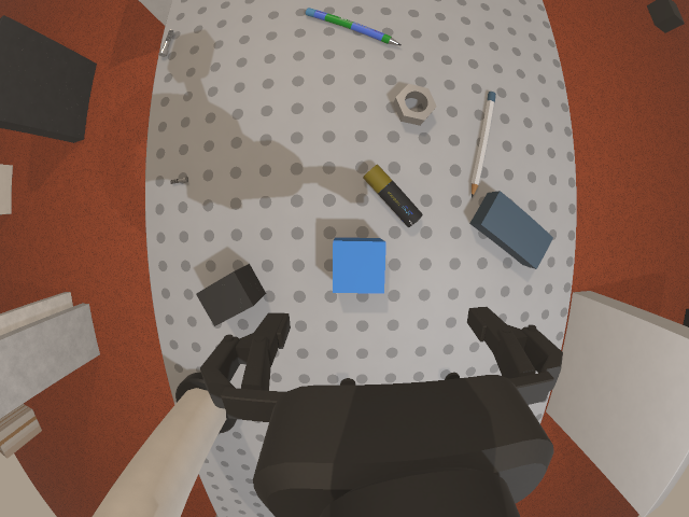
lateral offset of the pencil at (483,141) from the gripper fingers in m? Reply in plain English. 0.132 m right or so.
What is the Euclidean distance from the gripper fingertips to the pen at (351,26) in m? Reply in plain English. About 0.322 m.
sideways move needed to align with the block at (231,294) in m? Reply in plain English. Close to 0.131 m left.
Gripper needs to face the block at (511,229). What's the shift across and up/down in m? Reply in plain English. Move 0.155 m right and 0.024 m up to align with the block at (511,229).
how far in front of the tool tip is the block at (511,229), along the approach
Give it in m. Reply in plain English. Approximately 0.142 m.
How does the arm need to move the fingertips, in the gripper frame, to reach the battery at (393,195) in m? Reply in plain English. Estimate: 0.026 m right, 0.053 m up and 0.156 m forward.
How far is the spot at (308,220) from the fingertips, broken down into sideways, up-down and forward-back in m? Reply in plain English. The spot at (308,220) is 0.061 m left, 0.025 m up and 0.171 m forward.
